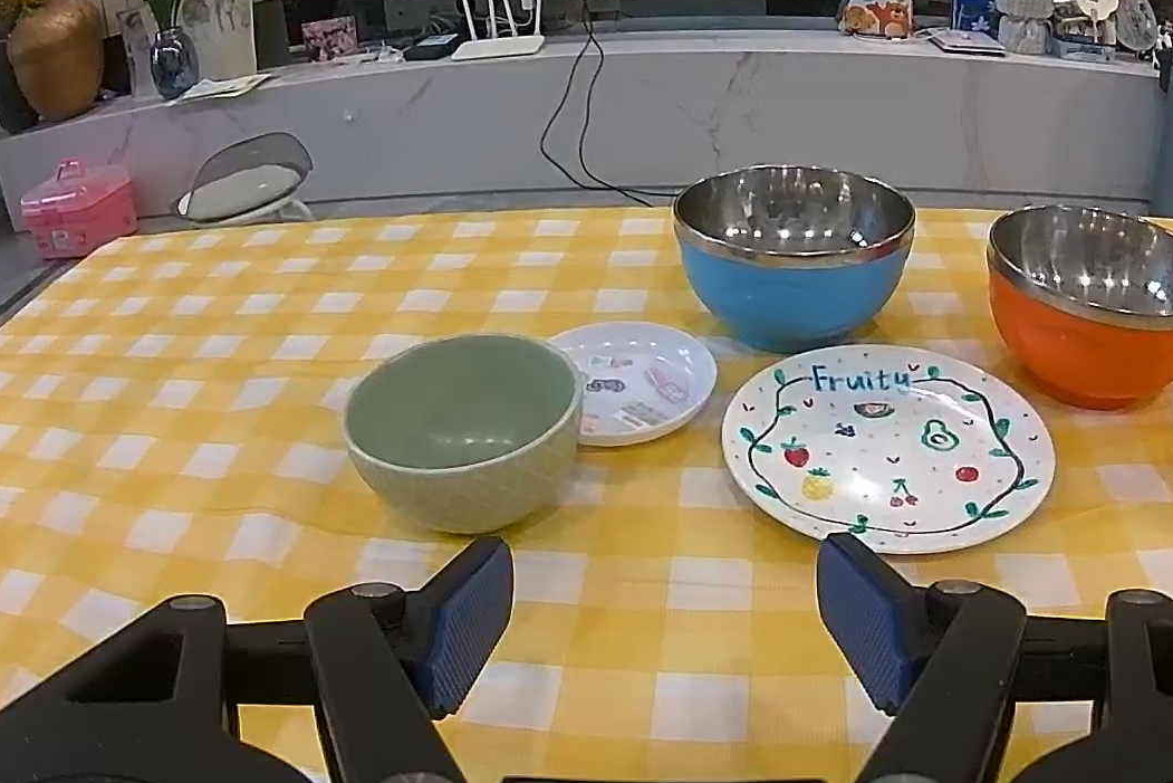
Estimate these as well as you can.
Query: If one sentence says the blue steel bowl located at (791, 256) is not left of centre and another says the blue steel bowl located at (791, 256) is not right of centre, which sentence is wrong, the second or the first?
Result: The second
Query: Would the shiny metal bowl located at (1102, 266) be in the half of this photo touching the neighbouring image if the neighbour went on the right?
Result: Yes
